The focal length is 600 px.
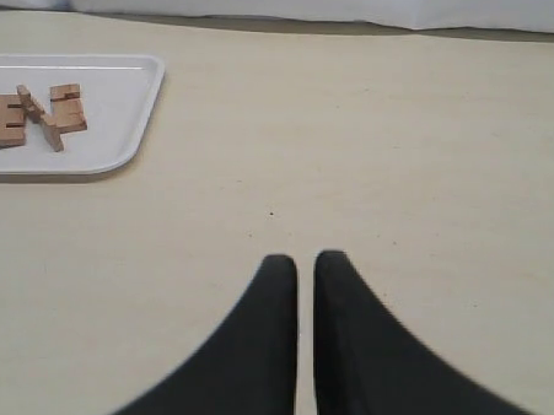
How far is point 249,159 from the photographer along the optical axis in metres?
0.471

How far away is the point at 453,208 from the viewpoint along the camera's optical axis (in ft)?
1.393

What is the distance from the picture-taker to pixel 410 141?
49.1 cm

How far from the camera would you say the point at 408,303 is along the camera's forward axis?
1.176 feet

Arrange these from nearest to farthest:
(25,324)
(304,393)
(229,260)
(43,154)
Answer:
(304,393) → (25,324) → (229,260) → (43,154)

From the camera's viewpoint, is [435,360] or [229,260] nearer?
[435,360]

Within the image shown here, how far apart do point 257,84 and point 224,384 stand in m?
0.515

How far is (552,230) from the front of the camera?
1.338 ft

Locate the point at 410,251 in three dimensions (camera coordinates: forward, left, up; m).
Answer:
(0.392, -0.086, -0.028)

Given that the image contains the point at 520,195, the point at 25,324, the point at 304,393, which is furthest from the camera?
the point at 520,195

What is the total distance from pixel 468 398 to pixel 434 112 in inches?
19.13

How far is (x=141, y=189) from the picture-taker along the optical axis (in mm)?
442

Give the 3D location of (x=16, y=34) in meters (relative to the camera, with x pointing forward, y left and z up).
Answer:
(0.655, 0.284, 0.189)

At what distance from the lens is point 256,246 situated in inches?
15.60

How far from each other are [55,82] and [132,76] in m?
0.069

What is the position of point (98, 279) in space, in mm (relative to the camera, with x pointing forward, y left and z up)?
(374, 108, -43)

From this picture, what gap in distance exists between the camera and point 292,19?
0.664 meters

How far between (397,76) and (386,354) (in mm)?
534

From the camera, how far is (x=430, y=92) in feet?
1.824

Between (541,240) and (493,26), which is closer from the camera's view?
(541,240)

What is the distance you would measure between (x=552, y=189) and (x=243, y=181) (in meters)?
0.225

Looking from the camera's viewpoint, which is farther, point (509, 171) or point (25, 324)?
point (509, 171)

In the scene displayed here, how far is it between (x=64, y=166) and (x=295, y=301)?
392mm
